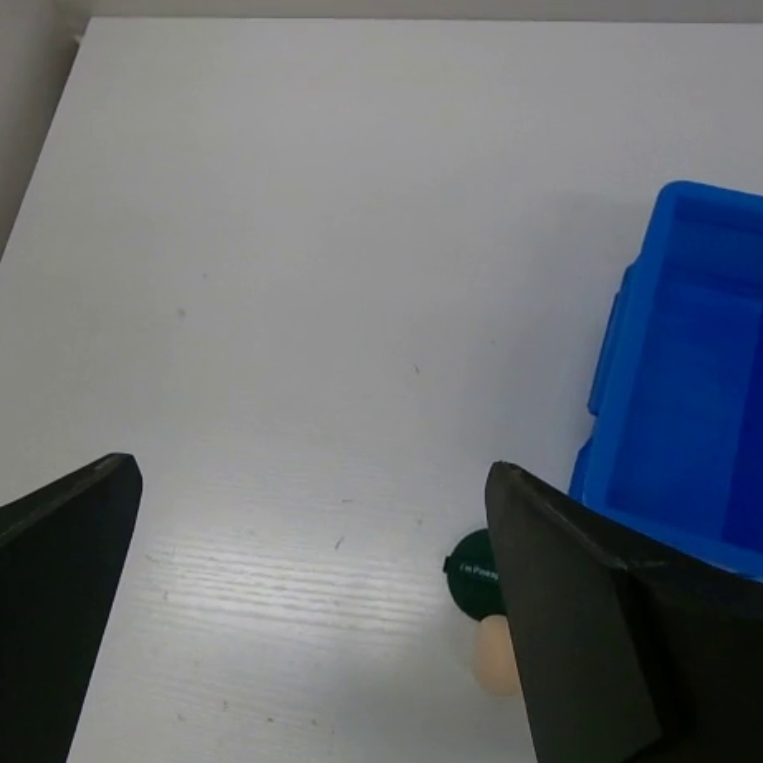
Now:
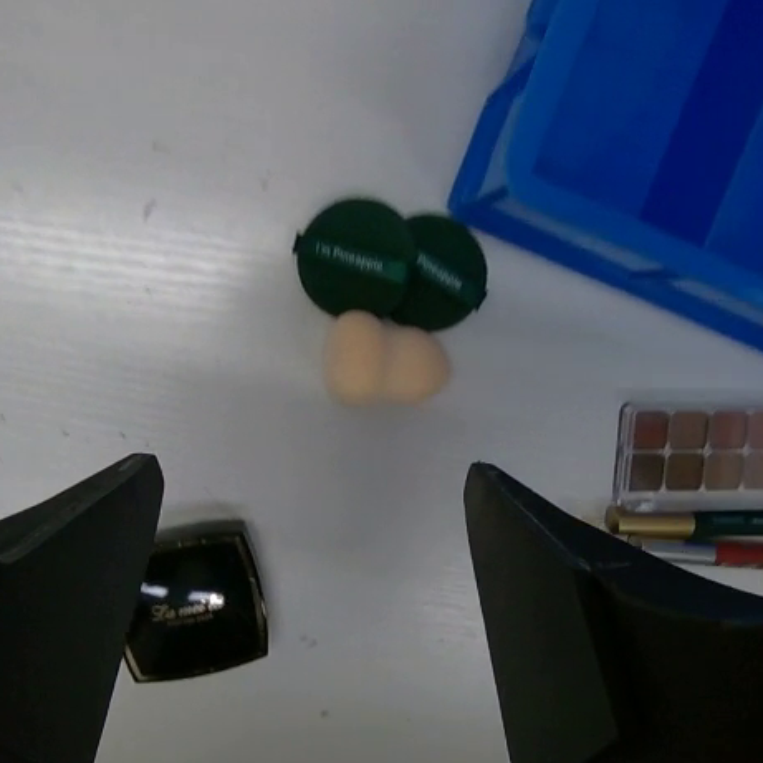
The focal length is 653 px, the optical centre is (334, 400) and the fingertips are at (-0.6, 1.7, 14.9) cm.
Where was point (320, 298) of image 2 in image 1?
[466, 607]
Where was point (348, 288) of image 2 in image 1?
[487, 598]
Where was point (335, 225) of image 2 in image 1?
[473, 550]
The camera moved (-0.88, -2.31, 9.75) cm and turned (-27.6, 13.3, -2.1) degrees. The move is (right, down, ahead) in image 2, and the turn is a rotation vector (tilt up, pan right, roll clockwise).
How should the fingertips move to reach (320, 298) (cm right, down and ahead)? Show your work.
In image 1: (466, 607)
Lens distortion: small, but the shift is too small to rely on once the turn is undone
Depth by eye ≈ 28.1 cm
Right of the camera = (x - centre x) * depth / focal length = (320 - 334) * 28.1 / 653 = -0.6 cm
Down from the camera = (y - centre y) * depth / focal length = (298 - 400) * 28.1 / 653 = -4.4 cm
From the fingertips = (right, down, depth) - fingertips = (-0.6, -4.4, 28.1) - (-0.6, 1.7, 14.9) = (0.0, -6.1, 13.2) cm
Between the fingers? no
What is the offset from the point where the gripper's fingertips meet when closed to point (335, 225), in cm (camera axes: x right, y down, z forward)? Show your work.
In image 1: (473, 550)
Lens distortion: small, but the shift is too small to rely on once the turn is undone
Depth by eye ≈ 27.1 cm
Right of the camera = (x - centre x) * depth / focal length = (335 - 334) * 27.1 / 653 = 0.0 cm
Down from the camera = (y - centre y) * depth / focal length = (225 - 400) * 27.1 / 653 = -7.3 cm
From the fingertips = (right, down, depth) - fingertips = (0.0, -7.3, 27.1) - (-0.6, 1.7, 14.9) = (0.6, -9.0, 12.2) cm
Between the fingers? no
